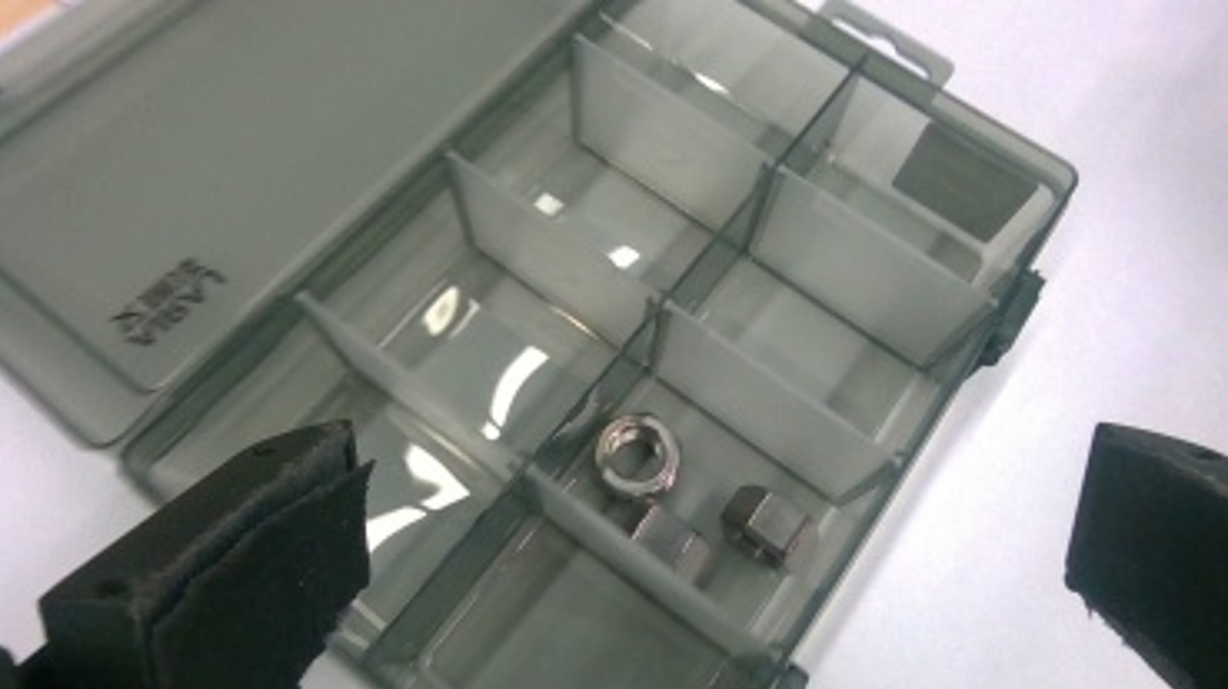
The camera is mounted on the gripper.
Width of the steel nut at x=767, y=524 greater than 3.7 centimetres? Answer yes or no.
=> No.
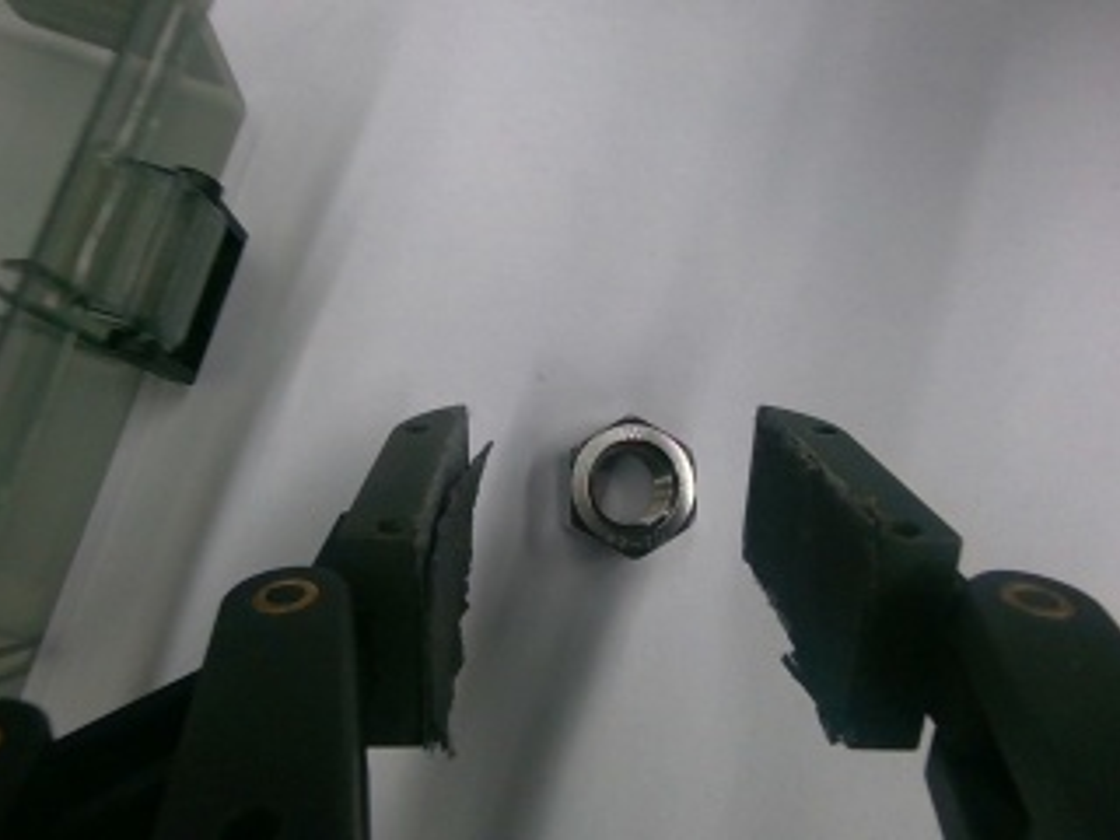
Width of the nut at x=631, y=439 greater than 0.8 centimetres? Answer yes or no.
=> Yes.
